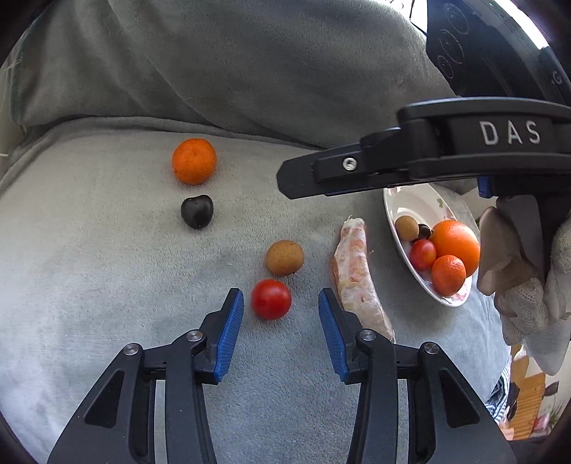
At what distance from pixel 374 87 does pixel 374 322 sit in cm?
21.2

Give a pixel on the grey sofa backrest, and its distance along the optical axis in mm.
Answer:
(250, 64), 143 mm

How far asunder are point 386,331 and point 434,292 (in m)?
0.08

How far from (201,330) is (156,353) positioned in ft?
0.07

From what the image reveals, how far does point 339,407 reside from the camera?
0.391 feet

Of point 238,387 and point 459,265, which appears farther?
point 459,265

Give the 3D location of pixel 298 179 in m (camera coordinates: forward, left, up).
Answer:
(0.097, -0.008, 0.026)

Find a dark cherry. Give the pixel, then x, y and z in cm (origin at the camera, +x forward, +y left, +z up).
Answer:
[197,211], at (14.4, 5.8, 1.7)

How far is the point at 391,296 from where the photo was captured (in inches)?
7.20

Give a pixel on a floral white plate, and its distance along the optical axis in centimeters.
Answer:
(414,203), 25.8 centimeters

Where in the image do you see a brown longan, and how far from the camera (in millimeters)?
(284, 258), 142 millimeters

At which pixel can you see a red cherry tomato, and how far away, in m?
(271, 299), 0.127 m

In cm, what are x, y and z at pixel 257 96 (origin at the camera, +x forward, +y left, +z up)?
(17.9, 2.3, 13.2)

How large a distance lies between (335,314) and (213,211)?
0.12m

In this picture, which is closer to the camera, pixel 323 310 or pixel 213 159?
pixel 323 310

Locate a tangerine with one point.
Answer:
(193, 161)

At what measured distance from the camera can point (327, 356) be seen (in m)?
0.14

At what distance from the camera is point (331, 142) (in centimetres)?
24.2

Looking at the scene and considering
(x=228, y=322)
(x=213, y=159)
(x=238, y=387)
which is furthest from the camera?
(x=213, y=159)

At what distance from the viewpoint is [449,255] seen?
176 mm

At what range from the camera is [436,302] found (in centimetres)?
20.1

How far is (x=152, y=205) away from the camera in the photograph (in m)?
0.15

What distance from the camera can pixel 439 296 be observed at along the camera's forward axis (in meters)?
0.17
